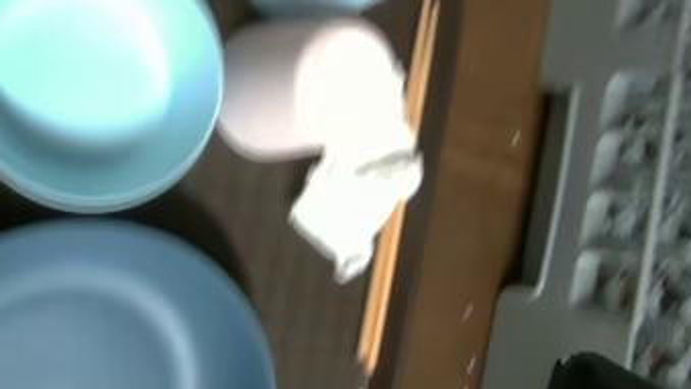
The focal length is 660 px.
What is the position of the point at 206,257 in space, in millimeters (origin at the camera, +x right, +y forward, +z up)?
(-78, 366, -35)

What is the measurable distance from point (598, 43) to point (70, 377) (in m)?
0.39

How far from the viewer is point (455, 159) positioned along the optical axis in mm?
465

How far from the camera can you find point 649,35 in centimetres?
43.9

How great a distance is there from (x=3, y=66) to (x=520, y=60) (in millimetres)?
350

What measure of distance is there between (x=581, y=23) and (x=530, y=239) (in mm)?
156

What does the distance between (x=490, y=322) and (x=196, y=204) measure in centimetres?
24.4

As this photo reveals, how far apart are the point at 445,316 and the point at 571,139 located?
149 millimetres

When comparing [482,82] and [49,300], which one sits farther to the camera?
[482,82]

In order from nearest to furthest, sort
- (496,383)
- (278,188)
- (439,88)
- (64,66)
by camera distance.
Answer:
(64,66) < (278,188) < (439,88) < (496,383)

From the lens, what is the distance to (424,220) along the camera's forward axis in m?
0.45

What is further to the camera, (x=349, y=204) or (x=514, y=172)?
(x=514, y=172)

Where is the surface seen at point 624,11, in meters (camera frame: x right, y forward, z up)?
(0.183, 0.456, 0.122)

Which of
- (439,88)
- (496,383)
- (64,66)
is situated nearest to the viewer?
(64,66)

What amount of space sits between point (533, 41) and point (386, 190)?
7.28 inches

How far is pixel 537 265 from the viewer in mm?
481

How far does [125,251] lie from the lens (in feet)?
1.01

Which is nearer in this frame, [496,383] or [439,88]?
[439,88]

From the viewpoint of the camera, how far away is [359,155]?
395 mm

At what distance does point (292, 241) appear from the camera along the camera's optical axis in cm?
39.7

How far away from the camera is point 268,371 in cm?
33.9

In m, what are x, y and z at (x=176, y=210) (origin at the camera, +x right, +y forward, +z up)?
(-0.093, 0.355, -0.009)

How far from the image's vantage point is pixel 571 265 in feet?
1.50
